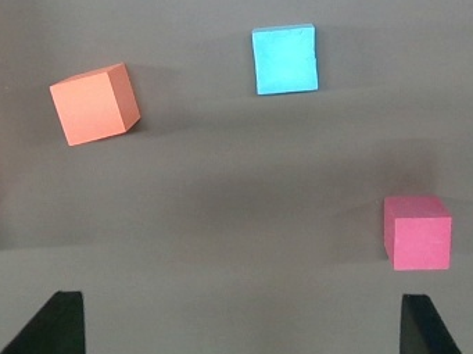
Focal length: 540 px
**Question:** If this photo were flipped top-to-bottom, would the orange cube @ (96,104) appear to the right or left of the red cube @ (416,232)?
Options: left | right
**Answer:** left

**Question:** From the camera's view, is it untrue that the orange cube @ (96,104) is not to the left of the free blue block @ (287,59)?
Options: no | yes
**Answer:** yes

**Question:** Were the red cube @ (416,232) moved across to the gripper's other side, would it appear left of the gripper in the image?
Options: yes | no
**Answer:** yes

